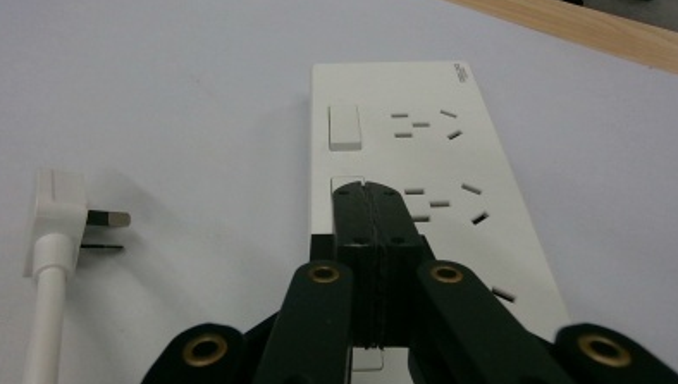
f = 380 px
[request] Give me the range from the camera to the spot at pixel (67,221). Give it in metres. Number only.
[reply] 0.132
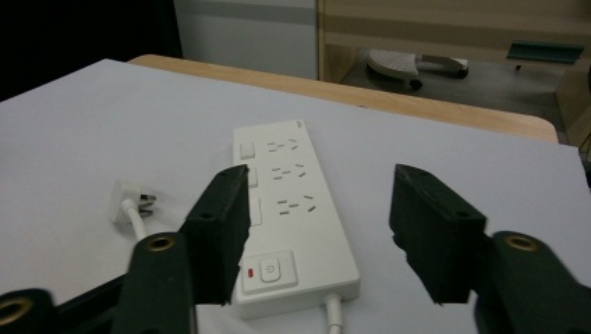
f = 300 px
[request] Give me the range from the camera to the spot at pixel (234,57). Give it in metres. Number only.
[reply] 1.733
